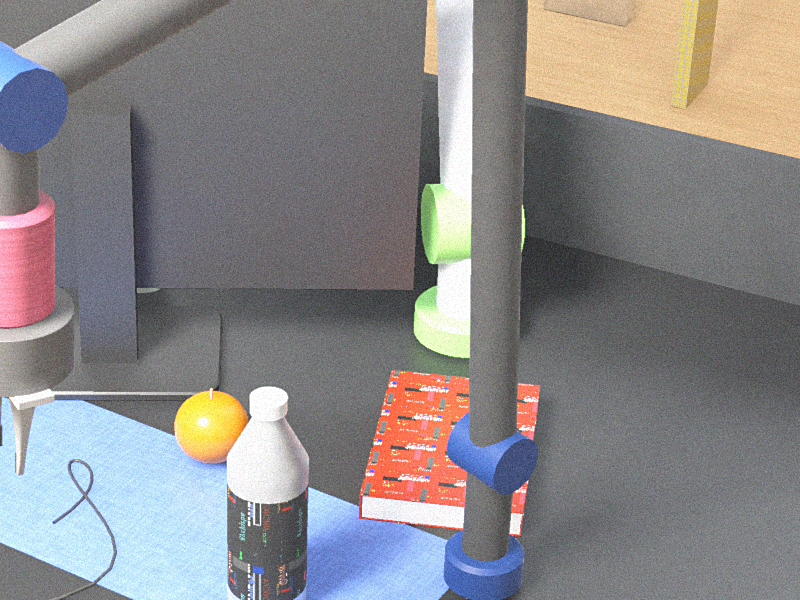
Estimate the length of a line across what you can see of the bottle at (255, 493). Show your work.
Physical span ≈ 6.5 cm
Edges: (227, 493), (307, 493)
Span in pixels = 307 − 227 = 80 px
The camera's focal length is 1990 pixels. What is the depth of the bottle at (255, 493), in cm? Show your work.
Depth = focal length × physical span / span in pixels = 1990 × 6.5 / 80 = 161.7 cm
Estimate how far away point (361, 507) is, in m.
1.781
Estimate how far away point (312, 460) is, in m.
1.862
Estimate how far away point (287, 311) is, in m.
2.098
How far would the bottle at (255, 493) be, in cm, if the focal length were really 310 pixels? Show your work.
Depth = focal length × physical span / span in pixels = 310 × 6.5 / 80 = 25.2 cm
